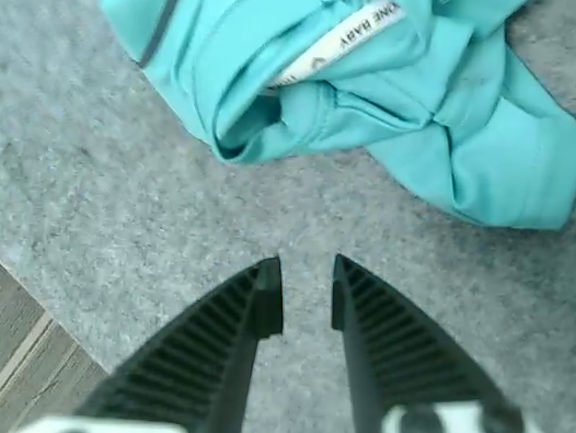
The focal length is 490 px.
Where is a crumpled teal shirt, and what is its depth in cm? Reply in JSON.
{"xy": [377, 66], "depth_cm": 18.1}
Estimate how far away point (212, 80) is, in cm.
18.8
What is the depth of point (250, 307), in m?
0.112
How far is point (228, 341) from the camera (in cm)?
10.1
